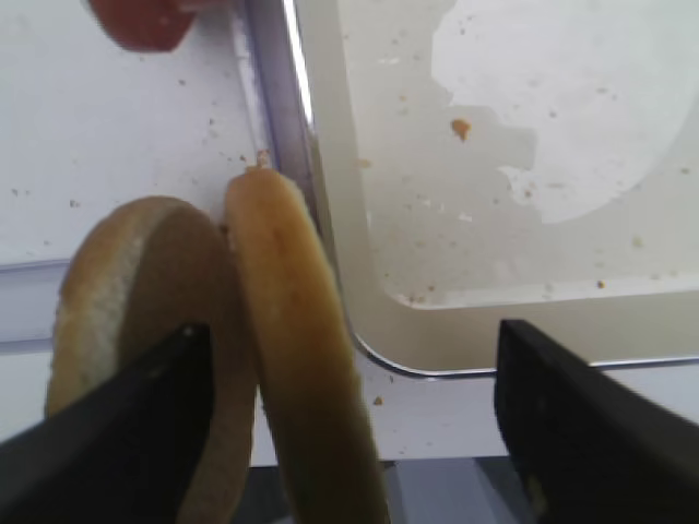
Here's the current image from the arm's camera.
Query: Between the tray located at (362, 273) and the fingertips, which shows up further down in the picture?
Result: The fingertips are further down in the picture.
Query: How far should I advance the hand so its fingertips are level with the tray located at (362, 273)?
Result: About 5.8 centimeters along the axis.
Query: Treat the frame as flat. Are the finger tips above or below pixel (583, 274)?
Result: The finger tips appear below pixel (583, 274) in the frame.
